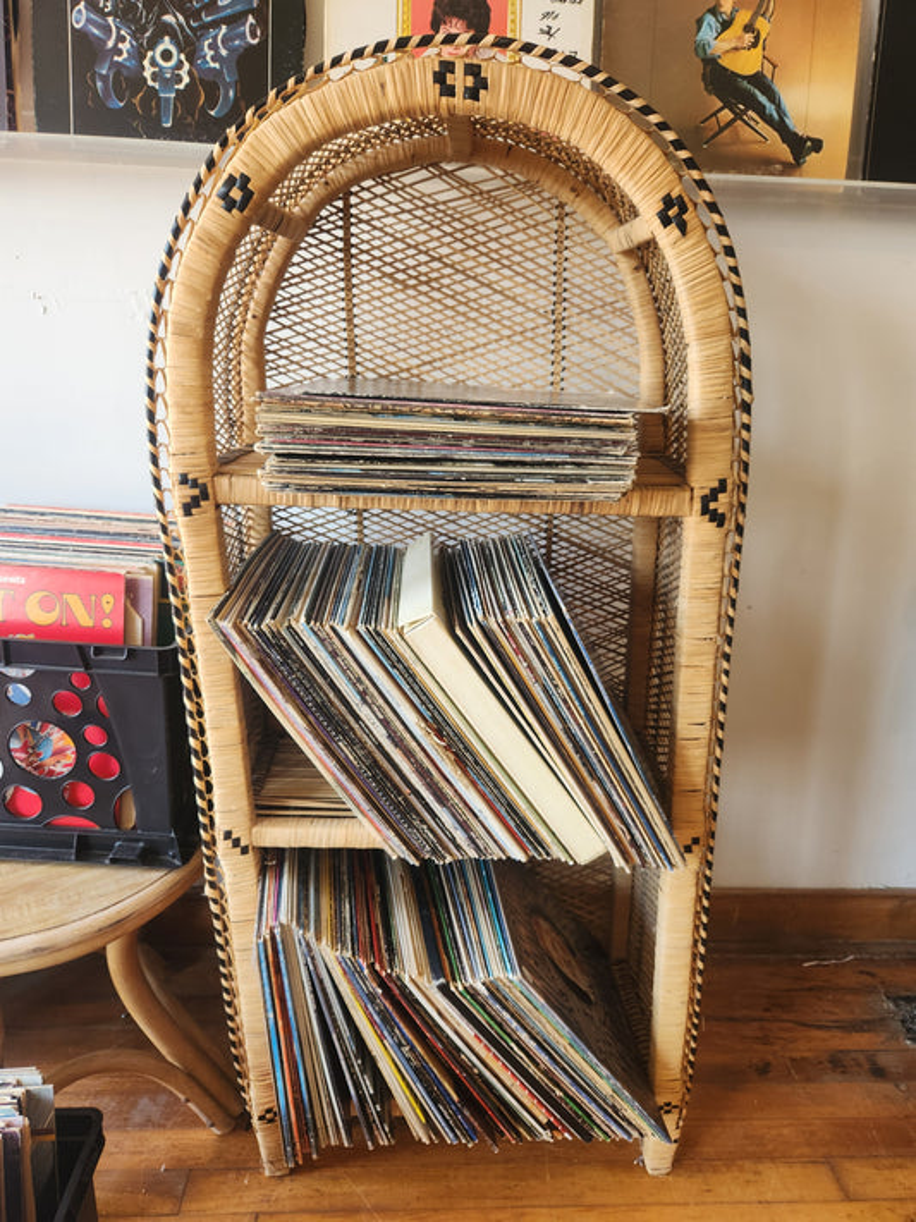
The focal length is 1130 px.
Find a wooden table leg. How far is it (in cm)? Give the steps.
Location: (169, 1025)
Edge pixels: (109, 942), (234, 1116)
Apparent span = sqrt((234 - 109)^2 + (1116 - 942)^2) = 214 px
True span: about 25.0 cm
Distance = focal length * true span / apparent span = 1130 * 25.0 / 214 = 132.0 cm
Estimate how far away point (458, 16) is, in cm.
128.2
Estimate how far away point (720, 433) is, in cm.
106.3
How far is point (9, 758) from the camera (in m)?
1.23
